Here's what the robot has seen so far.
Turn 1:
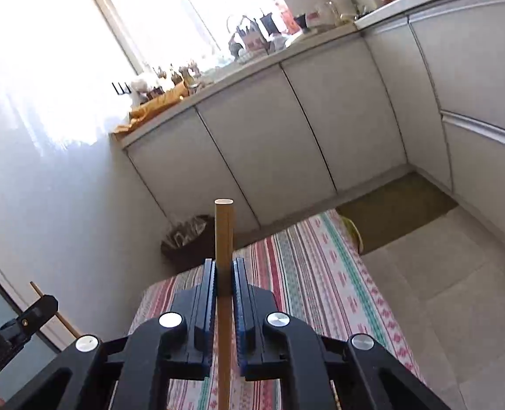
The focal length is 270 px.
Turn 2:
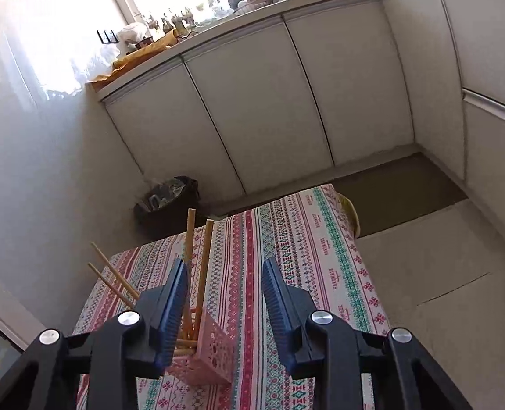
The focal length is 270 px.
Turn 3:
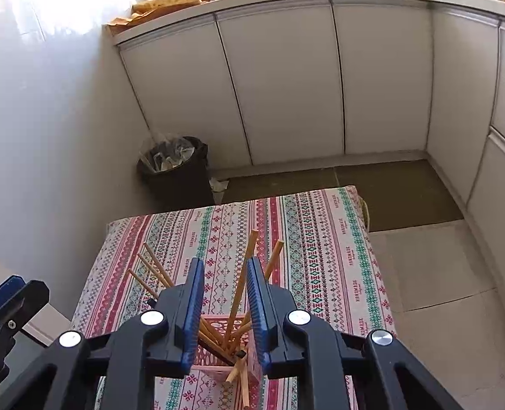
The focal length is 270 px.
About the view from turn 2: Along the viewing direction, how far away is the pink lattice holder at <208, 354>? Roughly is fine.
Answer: About 278mm.
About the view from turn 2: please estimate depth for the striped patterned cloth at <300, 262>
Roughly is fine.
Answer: About 446mm.
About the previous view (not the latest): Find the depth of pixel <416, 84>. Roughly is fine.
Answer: About 806mm.
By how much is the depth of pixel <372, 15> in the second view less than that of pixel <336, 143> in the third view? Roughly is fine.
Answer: 314mm.
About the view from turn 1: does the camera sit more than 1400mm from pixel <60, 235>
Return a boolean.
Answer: False
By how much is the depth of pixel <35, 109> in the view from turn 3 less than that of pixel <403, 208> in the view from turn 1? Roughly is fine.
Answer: 558mm.
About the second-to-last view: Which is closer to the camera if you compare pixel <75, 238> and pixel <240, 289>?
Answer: Pixel <240, 289>.
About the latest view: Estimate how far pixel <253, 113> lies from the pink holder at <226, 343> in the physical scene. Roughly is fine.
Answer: About 863mm.
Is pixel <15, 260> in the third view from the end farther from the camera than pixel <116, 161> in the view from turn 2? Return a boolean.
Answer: False
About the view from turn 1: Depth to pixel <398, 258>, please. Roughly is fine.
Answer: About 844mm.
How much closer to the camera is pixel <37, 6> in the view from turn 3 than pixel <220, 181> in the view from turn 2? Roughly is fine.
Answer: 749mm.
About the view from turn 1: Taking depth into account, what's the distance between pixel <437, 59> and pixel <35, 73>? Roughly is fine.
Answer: About 1371mm.
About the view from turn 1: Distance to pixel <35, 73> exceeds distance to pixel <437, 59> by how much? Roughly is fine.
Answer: About 130mm.
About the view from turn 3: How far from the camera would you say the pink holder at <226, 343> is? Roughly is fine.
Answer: About 319mm.
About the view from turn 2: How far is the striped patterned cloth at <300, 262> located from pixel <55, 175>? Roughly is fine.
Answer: About 734mm.
